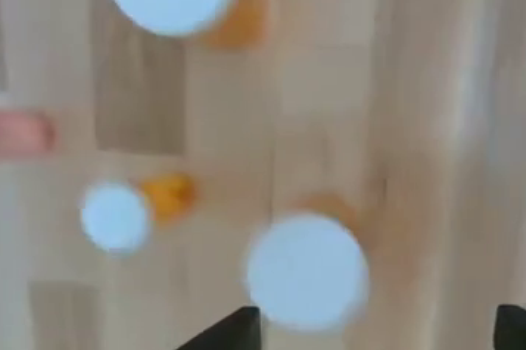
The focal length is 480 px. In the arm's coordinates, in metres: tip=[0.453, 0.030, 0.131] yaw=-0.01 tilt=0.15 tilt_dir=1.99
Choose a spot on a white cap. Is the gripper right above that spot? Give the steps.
White cap: at (307, 266)
Where the gripper would land: (364, 250)
Gap right in the image ≈ -0.021 m
Gap up in the image ≈ -0.007 m
Image right, in the arm's axes = (cos(yaw), sin(yaw)) = (cos(-0.01), sin(-0.01)) = (1.000, -0.010)
Image up, in the arm's axes = (-sin(yaw), cos(yaw)) = (0.010, 1.000)
Move = gap right × image right + gap up × image up = -0.021 × (1.000, -0.010) + (-0.007) × (0.010, 1.000) = (-0.021, -0.007) m
Target = tip + move = (0.453, 0.030) + (-0.021, -0.007) = (0.432, 0.023) m
Length of the move = √((-0.021)² + (-0.007)²) = 0.022 m
Lined up (within 0.02 m)? 0.022 ≥ 0.02, so no
